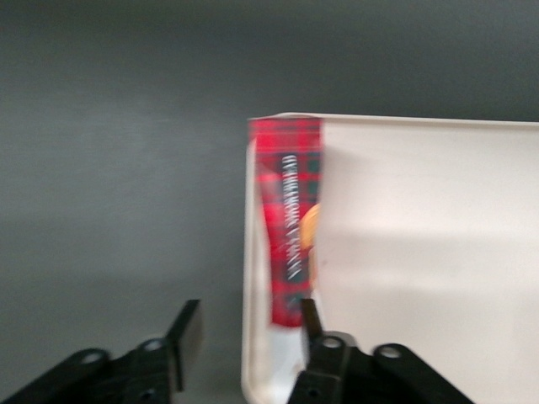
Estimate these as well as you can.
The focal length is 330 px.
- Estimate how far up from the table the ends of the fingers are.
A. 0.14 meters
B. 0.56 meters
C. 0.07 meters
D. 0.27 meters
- A
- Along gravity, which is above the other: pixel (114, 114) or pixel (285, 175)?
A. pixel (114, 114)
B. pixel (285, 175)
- B
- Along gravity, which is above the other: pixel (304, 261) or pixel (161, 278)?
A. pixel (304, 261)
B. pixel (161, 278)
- A
